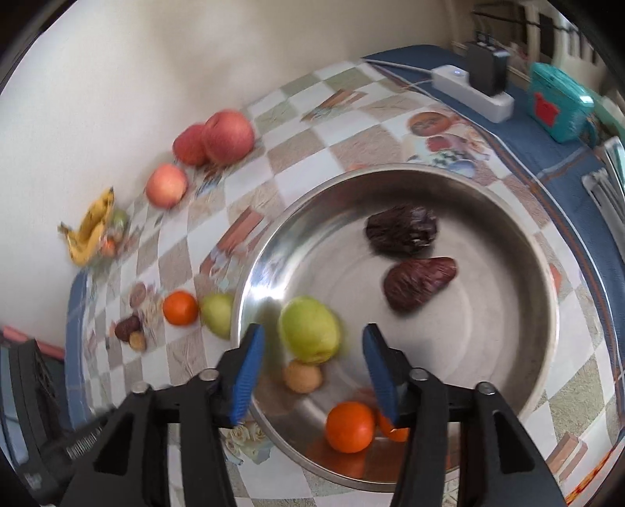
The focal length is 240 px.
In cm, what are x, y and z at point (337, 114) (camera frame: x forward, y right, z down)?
(25.9, 3.3, -19.5)

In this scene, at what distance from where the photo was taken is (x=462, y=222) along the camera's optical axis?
0.156 metres

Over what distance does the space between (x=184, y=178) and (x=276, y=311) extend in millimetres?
271

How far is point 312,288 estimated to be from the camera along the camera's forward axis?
193 millimetres

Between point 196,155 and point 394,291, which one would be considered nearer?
point 394,291

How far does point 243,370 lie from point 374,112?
28.3 centimetres

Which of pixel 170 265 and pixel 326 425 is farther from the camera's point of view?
pixel 170 265

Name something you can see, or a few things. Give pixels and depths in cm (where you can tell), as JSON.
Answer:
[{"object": "green fruit", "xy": [309, 330], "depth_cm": 14.3}, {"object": "bowl", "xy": [547, 312]}]

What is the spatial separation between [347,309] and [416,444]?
13.4 centimetres

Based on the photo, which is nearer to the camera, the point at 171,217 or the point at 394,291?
the point at 394,291

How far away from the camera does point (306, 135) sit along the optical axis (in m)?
0.256

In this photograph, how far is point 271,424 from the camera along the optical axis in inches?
5.28

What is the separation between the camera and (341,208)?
193 mm

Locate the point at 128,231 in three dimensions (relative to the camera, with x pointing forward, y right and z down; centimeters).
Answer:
(38.7, -37.8, -7.6)

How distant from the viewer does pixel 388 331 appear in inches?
6.31

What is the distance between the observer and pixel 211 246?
0.819ft

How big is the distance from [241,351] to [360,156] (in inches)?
8.09

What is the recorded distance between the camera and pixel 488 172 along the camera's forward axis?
16.5 centimetres
